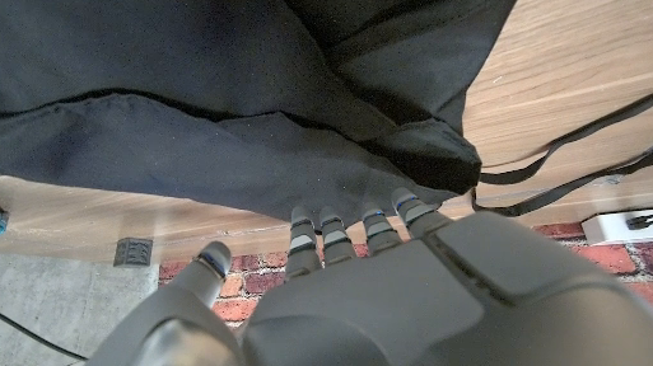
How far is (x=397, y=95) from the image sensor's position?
193mm

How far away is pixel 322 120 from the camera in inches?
8.00

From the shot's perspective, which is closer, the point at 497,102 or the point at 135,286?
the point at 497,102

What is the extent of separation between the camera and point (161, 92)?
170mm

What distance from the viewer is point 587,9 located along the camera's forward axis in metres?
0.159

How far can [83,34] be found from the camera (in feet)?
0.426

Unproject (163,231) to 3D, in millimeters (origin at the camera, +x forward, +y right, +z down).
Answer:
(546, -334, 92)

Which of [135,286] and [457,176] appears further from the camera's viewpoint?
[135,286]

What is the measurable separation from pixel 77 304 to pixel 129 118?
103.7cm

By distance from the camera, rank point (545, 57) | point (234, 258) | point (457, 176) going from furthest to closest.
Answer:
point (234, 258) → point (457, 176) → point (545, 57)

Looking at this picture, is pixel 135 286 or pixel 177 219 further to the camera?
pixel 135 286

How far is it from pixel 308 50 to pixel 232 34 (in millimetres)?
40

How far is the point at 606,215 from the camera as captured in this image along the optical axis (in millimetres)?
547

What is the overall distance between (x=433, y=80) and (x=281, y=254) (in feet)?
2.370

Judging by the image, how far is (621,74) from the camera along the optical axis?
210mm

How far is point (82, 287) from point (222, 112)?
3.516 feet

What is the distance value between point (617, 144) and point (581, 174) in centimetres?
7.7

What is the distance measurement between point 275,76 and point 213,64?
3.6 cm

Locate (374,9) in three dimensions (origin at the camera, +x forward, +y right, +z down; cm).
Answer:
(14.3, 2.3, -7.8)

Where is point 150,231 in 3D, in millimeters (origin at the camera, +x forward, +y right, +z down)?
(541, -358, 92)

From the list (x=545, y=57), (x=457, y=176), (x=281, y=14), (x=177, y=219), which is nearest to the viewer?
(x=281, y=14)

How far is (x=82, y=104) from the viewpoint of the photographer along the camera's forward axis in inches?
6.28

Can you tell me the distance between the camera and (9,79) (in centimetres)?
13.2
